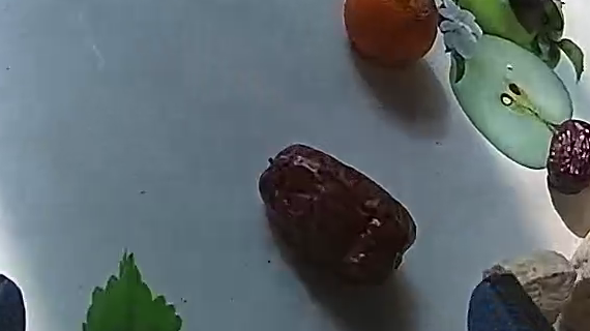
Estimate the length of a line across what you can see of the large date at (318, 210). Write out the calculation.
Physical span ≈ 4.3 cm
Edges: (262, 173), (400, 265)
Span in the image = √((400 − 262)² + (265 − 173)²) = 166 px
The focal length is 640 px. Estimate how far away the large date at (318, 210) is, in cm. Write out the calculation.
Distance from the camera = focal length × physical span / span in the image = 640 × 4.3 / 166 = 16.6 cm
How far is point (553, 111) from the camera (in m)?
0.228
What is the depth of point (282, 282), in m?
0.166
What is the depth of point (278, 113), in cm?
19.3
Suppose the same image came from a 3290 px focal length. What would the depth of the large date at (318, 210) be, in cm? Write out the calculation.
Distance from the camera = focal length × physical span / span in the image = 3290 × 4.3 / 166 = 85.2 cm
